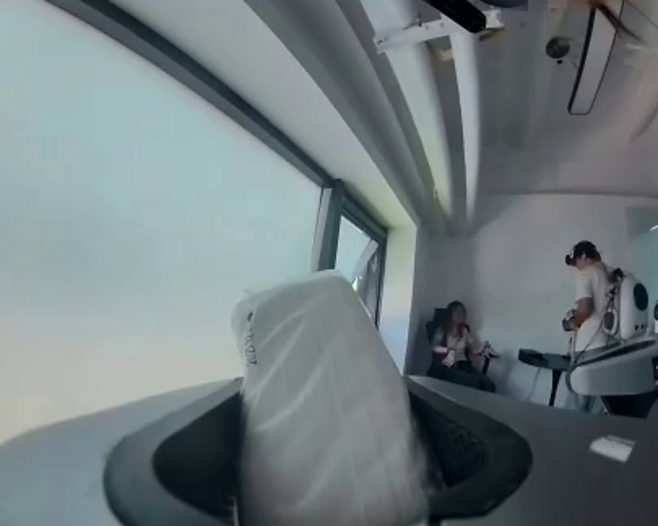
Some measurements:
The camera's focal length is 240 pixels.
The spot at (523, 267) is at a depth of 228cm.
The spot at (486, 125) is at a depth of 247cm.
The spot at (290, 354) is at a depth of 10cm.
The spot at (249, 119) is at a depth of 82cm.
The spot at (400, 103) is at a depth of 100cm.
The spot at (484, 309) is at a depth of 240cm.
